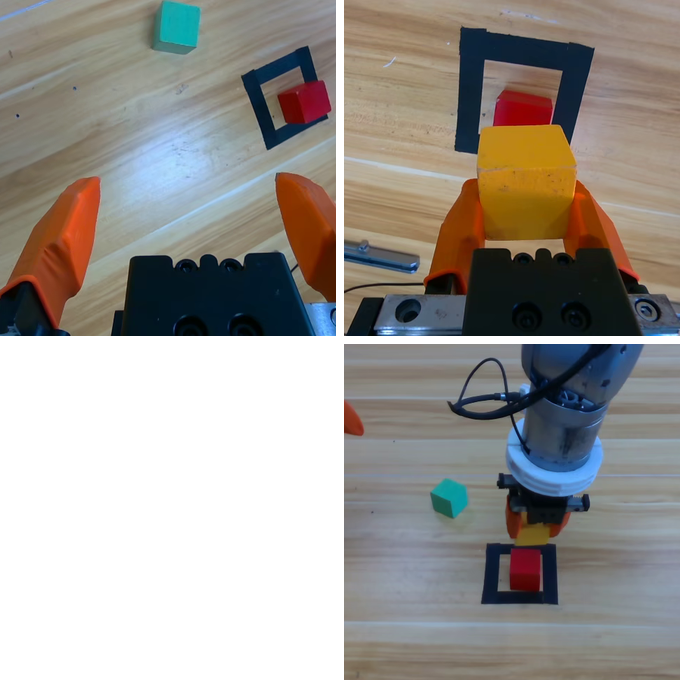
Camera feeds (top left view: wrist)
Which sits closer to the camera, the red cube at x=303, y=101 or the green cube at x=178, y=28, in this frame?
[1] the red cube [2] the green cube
[2]
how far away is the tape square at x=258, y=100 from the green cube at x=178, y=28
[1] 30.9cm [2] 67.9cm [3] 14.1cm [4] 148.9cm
[3]
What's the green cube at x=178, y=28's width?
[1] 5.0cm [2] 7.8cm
[1]
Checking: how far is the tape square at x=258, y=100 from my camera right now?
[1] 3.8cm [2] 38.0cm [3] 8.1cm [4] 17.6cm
[2]
